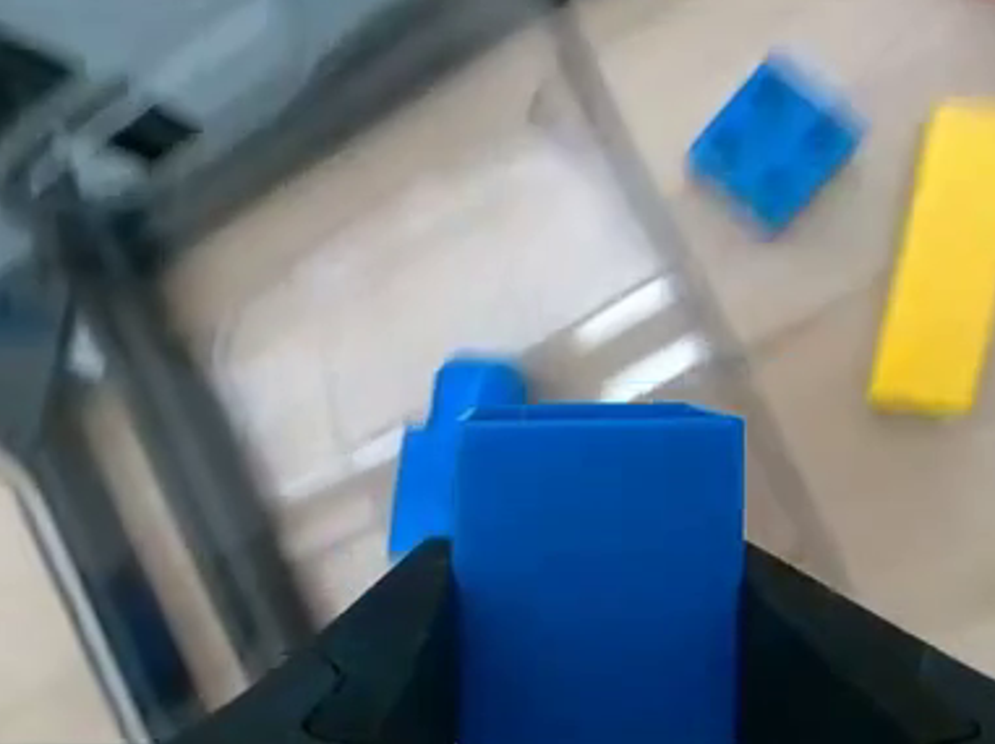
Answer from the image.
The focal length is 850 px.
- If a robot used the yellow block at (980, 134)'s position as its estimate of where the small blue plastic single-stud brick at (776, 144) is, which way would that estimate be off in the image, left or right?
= right
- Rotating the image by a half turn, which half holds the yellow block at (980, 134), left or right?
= left
